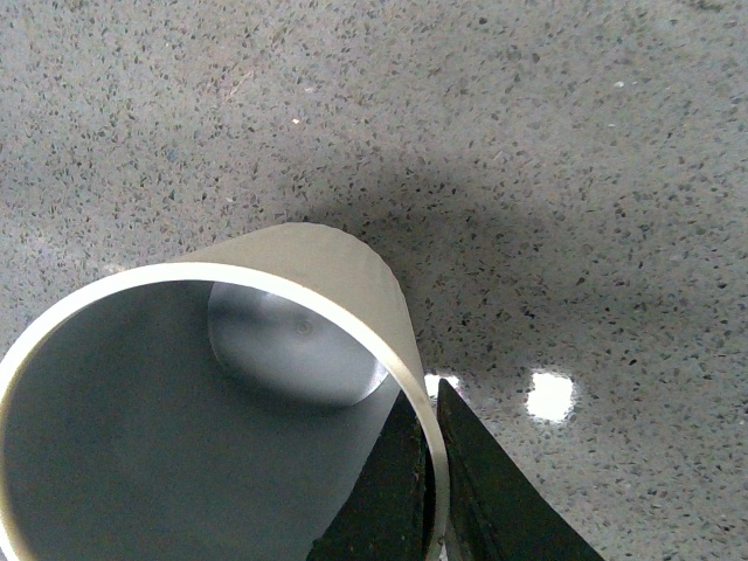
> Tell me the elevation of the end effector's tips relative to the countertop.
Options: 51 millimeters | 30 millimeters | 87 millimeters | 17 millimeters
87 millimeters
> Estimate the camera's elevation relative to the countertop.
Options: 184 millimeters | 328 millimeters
184 millimeters
